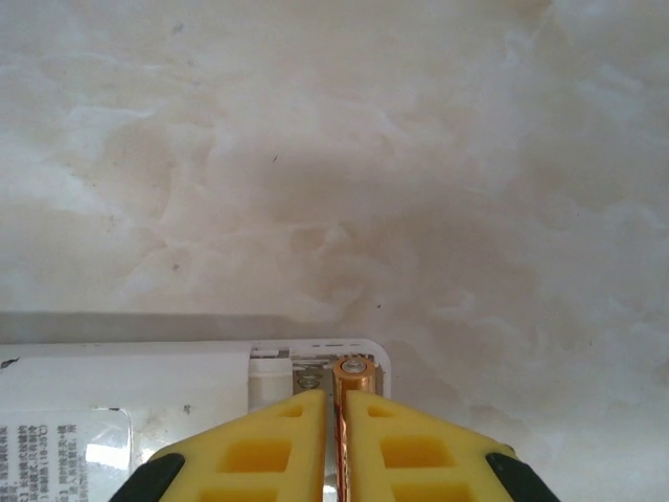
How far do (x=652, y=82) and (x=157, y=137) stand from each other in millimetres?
142

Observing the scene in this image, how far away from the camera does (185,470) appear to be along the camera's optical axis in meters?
0.06

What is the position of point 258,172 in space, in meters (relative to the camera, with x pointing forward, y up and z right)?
(0.111, 0.023, -0.021)

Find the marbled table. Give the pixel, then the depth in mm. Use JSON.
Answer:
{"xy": [417, 157], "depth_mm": 114}

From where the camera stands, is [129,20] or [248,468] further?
[129,20]

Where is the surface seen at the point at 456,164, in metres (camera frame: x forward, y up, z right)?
(0.115, 0.025, 0.034)

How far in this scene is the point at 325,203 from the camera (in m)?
0.11

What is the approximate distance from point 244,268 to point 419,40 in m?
0.08

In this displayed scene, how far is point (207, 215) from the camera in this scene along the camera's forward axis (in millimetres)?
110

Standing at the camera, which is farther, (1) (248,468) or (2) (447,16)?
(2) (447,16)

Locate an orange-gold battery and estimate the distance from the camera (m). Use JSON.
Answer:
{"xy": [351, 369], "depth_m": 0.098}

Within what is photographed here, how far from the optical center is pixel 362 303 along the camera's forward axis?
114 mm

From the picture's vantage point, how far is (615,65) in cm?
11.8

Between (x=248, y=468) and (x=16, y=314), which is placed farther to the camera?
(x=16, y=314)

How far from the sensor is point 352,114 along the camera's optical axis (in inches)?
4.44

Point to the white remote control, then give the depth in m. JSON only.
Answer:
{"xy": [125, 388], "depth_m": 0.093}

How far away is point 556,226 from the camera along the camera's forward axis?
118 millimetres

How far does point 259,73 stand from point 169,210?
0.145 feet

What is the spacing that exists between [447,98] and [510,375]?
0.265 ft

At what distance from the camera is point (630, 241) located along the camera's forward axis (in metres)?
0.12
